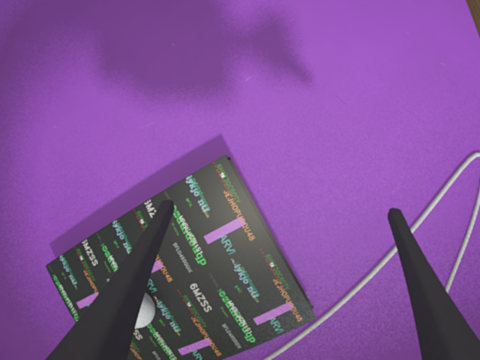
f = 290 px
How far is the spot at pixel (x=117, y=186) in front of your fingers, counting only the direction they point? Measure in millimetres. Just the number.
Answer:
69
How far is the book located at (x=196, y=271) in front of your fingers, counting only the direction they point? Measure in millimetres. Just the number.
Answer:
24
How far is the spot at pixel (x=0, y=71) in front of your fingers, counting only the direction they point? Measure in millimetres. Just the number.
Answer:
136
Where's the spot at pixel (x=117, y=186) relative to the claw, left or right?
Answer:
left
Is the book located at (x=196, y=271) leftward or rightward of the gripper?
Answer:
left
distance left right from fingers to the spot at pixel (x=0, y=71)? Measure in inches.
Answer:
left by 12.2
